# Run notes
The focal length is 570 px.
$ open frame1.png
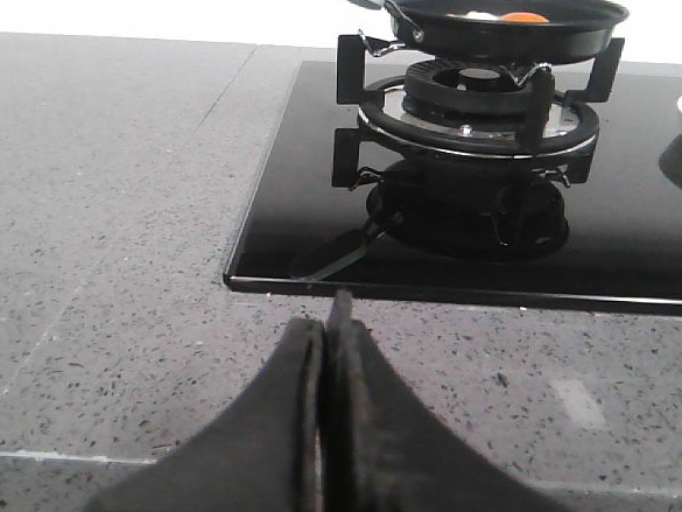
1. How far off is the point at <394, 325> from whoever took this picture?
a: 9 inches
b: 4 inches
a
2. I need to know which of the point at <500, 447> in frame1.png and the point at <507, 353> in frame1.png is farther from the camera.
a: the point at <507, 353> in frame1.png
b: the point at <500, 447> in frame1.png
a
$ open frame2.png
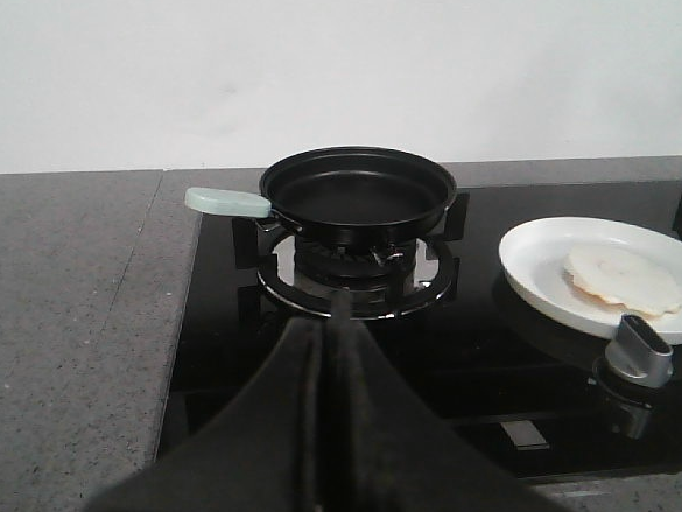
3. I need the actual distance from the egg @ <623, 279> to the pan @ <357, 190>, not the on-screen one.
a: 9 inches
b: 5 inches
a
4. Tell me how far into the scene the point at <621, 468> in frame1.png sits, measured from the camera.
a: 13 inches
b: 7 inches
b
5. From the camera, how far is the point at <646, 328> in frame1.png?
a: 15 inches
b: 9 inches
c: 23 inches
b
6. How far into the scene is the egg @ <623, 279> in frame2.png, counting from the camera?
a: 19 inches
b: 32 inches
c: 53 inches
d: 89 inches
a
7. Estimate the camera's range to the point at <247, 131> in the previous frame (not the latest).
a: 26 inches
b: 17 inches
b
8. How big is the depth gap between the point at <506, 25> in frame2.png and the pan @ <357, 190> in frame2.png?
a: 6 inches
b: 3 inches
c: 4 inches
a
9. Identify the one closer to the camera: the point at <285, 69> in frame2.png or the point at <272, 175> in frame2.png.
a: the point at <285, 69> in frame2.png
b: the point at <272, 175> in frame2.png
b
